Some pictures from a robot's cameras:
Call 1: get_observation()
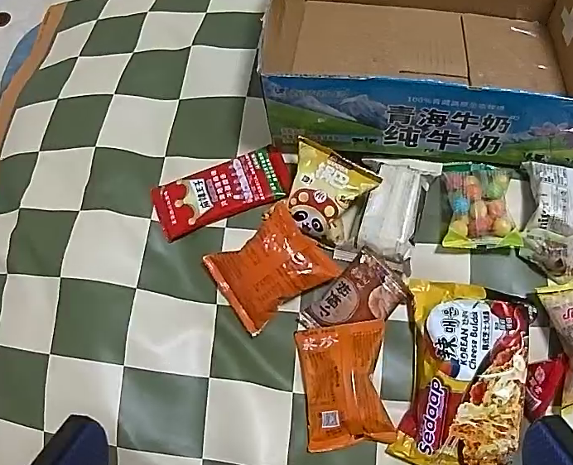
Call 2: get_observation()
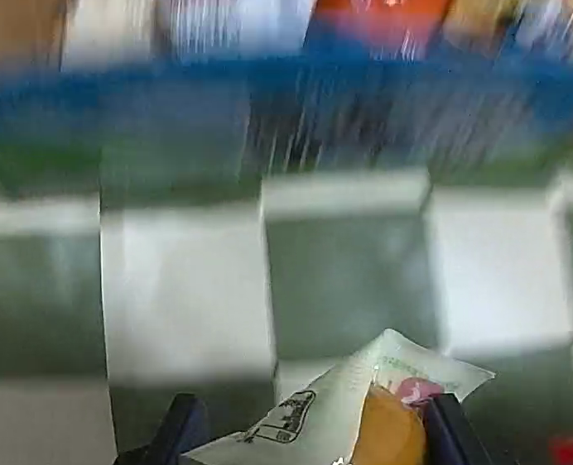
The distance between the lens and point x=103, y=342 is 0.224 meters.
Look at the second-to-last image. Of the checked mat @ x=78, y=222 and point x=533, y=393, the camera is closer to point x=533, y=393.
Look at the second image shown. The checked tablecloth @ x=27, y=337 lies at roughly 0.219 meters from the camera.
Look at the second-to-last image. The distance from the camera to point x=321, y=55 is 0.555 meters.
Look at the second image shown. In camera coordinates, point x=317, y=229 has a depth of 0.246 meters.
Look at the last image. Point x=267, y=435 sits 0.103 meters from the camera.
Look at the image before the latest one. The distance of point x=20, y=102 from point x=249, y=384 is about 0.457 meters.
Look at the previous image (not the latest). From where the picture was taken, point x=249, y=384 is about 0.431 meters away.
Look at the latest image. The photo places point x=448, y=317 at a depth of 0.239 meters.
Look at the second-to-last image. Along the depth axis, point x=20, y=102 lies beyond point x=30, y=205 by 0.082 meters.
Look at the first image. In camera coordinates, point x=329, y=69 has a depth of 0.546 meters.
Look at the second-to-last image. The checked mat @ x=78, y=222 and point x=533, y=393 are 0.453 meters apart.
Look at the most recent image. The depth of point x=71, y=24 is 0.242 meters.
